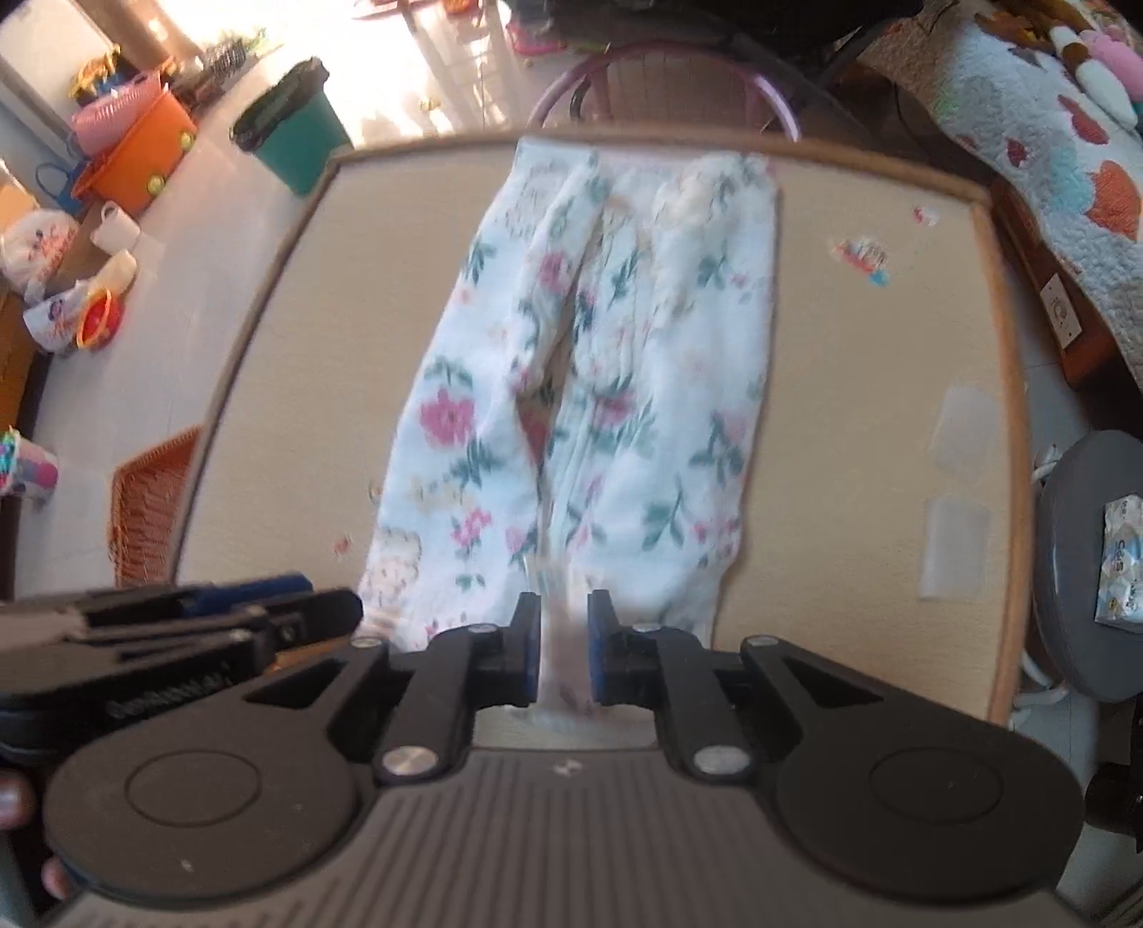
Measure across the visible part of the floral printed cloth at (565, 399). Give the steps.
Physical size ≈ 16.0 cm
Endpoints: (416, 377), (754, 429)
Size in the image = √((754 - 416)² + (429 - 377)²) = 342 px
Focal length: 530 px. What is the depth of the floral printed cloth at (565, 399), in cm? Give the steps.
Depth = focal length × physical size / size in the image = 530 × 16.0 / 342 = 24.8 cm
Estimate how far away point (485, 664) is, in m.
0.09
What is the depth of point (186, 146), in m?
1.38
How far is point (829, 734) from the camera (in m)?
0.06
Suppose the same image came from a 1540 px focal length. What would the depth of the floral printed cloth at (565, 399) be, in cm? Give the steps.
Depth = focal length × physical size / size in the image = 1540 × 16.0 / 342 = 72.0 cm
